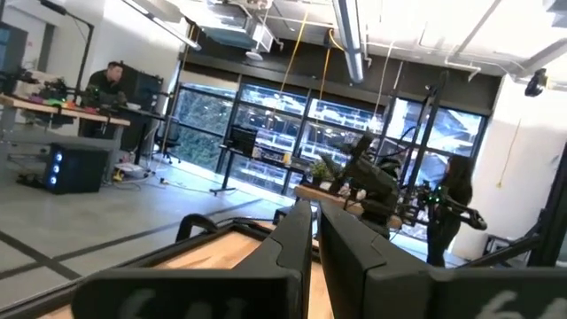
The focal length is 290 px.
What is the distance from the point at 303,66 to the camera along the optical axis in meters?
5.008

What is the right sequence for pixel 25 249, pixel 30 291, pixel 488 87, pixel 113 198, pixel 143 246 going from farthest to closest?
pixel 488 87 > pixel 113 198 > pixel 143 246 > pixel 25 249 > pixel 30 291

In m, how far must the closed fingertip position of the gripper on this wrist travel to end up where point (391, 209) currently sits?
0.661

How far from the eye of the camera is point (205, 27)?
4688 millimetres

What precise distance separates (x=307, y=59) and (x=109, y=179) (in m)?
3.572

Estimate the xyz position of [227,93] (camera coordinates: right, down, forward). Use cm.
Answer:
(-107.8, -125.8, 522.9)

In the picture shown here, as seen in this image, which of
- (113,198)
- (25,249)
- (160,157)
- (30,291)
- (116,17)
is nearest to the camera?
(30,291)

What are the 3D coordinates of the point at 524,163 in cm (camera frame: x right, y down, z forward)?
(336.8, 1.4, 400.4)

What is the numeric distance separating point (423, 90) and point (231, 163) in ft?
11.045

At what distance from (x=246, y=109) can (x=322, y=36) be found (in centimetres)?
177.6

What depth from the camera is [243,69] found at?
17.064 feet

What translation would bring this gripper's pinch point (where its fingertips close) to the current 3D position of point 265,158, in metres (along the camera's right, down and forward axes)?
(-0.348, -0.088, 4.507)

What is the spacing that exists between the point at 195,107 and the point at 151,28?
4.739ft

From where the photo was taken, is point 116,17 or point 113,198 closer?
point 113,198

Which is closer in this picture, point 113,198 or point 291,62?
point 113,198

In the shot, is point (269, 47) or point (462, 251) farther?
point (269, 47)

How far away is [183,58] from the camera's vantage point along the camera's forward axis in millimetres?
5212

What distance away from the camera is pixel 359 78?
4679 millimetres

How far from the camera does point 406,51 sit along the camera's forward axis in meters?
4.471

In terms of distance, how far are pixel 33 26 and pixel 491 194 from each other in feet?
20.484

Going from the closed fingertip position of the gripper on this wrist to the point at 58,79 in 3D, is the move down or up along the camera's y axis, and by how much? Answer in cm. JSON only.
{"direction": "up", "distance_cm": 91.1}

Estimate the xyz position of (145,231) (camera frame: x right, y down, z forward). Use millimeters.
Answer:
(-1280, 630, 2595)

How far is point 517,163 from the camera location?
13.234ft

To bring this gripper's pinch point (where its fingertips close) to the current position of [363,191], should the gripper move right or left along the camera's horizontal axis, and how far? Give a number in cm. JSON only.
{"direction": "right", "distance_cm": 18.8}

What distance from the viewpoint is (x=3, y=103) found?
8.117 feet

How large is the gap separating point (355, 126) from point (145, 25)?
145.58 inches

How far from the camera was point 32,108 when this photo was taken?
8.496 feet
